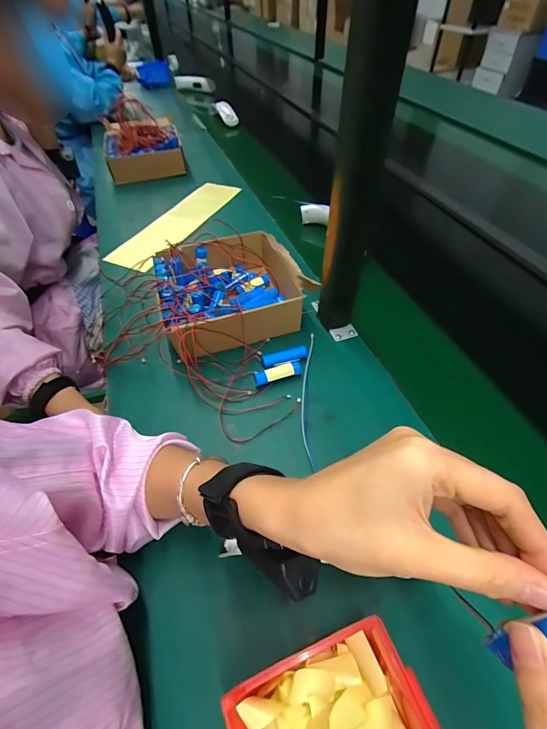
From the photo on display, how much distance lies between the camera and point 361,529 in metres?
0.164

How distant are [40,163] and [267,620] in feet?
2.712

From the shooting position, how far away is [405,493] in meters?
0.161

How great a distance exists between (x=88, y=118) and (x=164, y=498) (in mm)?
1293

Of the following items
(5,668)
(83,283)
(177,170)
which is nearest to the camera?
(5,668)

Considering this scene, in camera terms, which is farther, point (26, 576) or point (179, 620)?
point (179, 620)

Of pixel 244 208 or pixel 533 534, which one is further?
pixel 244 208

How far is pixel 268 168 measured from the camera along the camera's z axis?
1.448 meters

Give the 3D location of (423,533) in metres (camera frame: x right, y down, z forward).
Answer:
(0.070, 0.079, 0.162)

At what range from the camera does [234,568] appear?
1.154ft

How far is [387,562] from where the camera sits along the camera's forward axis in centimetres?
16.1

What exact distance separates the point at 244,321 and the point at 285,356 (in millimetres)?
79

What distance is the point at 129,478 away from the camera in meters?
0.291

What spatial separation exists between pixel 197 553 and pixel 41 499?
0.202 meters

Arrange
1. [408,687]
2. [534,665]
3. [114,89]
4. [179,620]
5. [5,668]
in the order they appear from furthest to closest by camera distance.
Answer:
[114,89] > [179,620] > [408,687] > [5,668] > [534,665]

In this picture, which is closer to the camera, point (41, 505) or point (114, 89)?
point (41, 505)

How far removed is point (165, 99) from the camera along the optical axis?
149.5 cm

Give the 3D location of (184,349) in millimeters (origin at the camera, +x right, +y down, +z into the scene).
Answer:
(-120, -21, 464)

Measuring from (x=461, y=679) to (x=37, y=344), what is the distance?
616 millimetres

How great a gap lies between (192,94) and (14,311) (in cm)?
147.8

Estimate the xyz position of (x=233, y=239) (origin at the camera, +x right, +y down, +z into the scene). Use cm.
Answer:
(-7.0, -22.0, 60.4)

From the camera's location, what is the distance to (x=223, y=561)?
35.3 cm

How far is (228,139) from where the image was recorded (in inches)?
49.94
